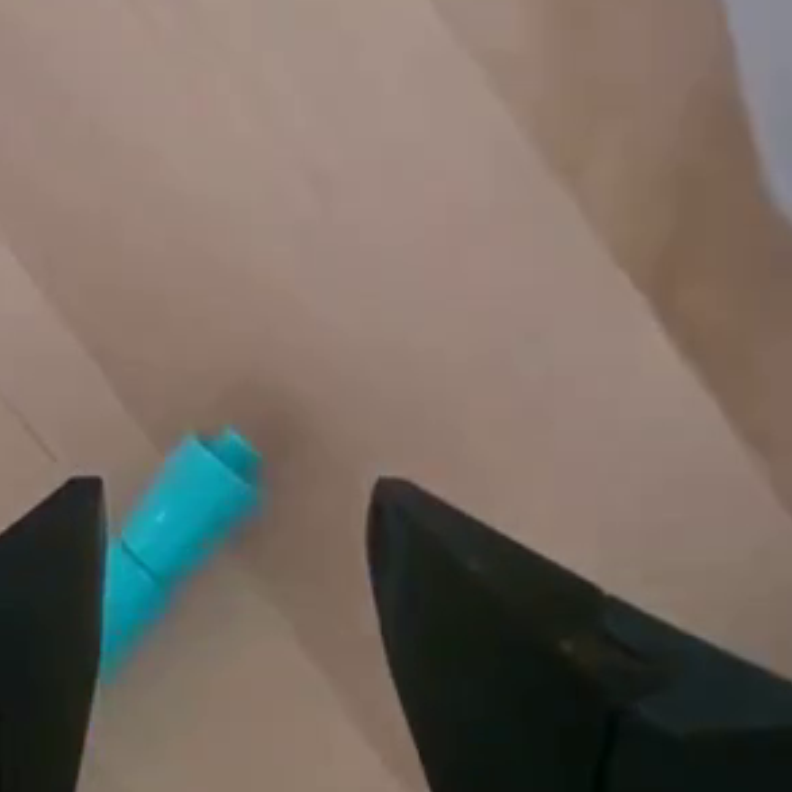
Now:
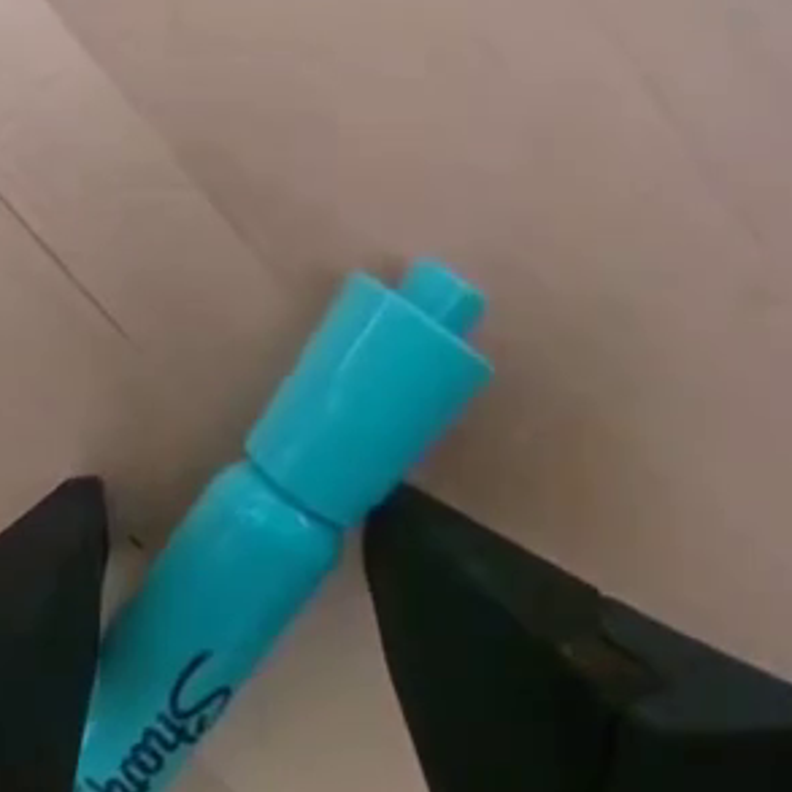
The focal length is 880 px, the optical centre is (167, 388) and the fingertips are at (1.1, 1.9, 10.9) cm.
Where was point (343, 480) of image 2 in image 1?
[166, 556]
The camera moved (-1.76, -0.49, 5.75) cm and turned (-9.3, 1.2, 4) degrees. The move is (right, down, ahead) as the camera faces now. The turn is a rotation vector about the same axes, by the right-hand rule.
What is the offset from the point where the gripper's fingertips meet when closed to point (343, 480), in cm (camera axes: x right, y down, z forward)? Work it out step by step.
Match in image 1: (166, 556)
Lens distortion: small
With the camera's turn undone = (166, 556) rotated by (9.3, -1.2, -4) degrees = (154, 412)
Disparity in x = 154 - 343 = -189 px
Pixels from centre = 154 - 167 = -13 px
Depth = (focal length · move right - pixels from centre · move ahead) / disparity = (880 · (-1.76) - (-13) · 5.75) / (-189) = (-1548.8 - (-74.75)) / (-189) = -1474.05 / (-189) = 7.8 cm
Right of the camera = (x - centre x) · depth / focal length = (343 - 167) · 7.8 / 880 = 1.6 cm
Down from the camera = (y - centre y) · depth / focal length = (480 - 388) · 7.8 / 880 = 0.8 cm
Offset = (right, down, depth) - fingertips = (1.6, 0.8, 7.8) - (1.1, 1.9, 10.9) = (0.5, -1.1, -3.1) cm
Between the fingers? no
